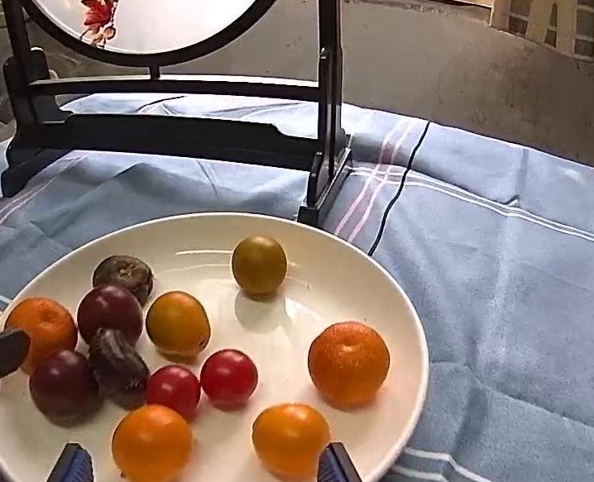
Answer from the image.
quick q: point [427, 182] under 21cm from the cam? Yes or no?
no
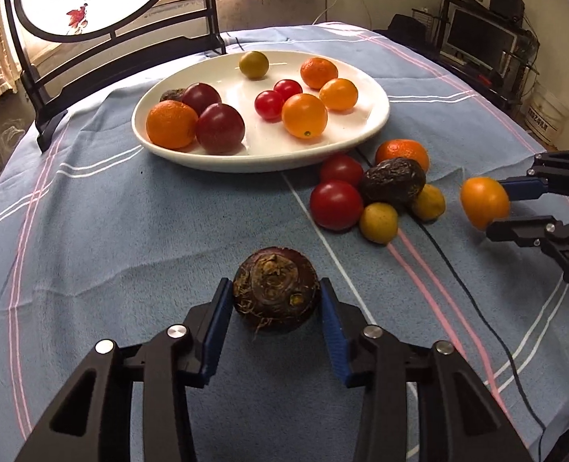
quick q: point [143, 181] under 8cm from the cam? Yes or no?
no
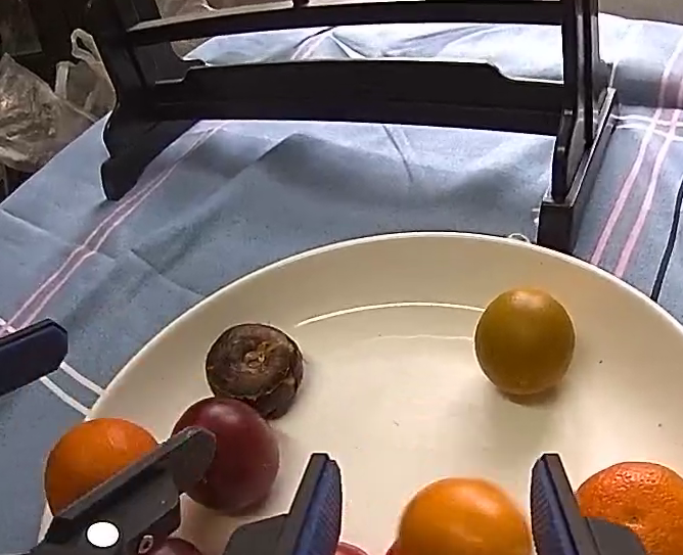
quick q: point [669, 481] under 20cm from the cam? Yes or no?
yes
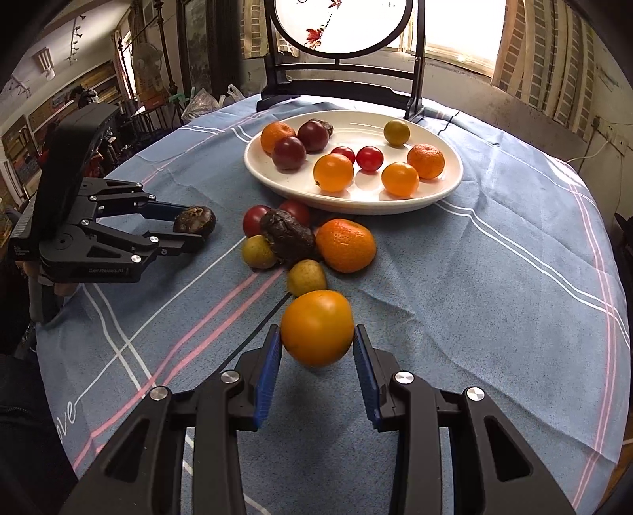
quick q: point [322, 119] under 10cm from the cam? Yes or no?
no
